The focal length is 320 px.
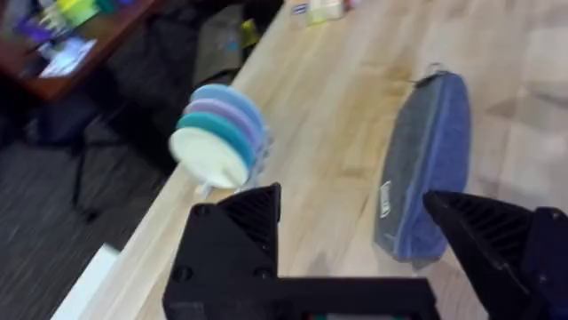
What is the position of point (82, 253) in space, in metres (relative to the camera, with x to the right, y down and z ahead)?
(-1.022, 0.464, 1.665)

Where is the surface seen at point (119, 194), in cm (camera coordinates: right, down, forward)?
(-91.5, 17.3, 182.5)

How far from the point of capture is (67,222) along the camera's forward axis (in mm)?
1835

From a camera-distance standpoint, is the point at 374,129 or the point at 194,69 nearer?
the point at 374,129

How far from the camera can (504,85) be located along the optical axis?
431 mm

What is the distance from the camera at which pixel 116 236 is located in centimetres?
165.4

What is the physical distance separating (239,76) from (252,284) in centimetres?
56.9

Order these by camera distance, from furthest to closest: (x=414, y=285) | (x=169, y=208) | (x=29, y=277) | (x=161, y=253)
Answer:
(x=29, y=277) → (x=169, y=208) → (x=161, y=253) → (x=414, y=285)

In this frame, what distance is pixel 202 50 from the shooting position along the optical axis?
213.8 cm

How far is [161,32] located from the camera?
2.685m

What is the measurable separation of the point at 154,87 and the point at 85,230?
106.8 centimetres

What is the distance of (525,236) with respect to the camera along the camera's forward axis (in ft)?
0.419

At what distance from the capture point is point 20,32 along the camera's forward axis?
128.6cm

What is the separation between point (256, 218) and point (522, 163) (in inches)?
14.54

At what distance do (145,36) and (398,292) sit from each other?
10.239 ft

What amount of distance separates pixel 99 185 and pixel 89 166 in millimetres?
218

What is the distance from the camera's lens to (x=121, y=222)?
5.573 ft

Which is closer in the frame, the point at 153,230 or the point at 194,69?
the point at 153,230

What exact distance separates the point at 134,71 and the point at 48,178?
977mm

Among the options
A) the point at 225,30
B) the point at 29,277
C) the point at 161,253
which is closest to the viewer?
the point at 161,253

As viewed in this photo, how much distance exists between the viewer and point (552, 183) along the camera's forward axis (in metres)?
0.350

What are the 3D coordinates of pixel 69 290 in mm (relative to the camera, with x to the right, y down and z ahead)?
(-1026, 613, 1566)

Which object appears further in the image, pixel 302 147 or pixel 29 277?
pixel 29 277
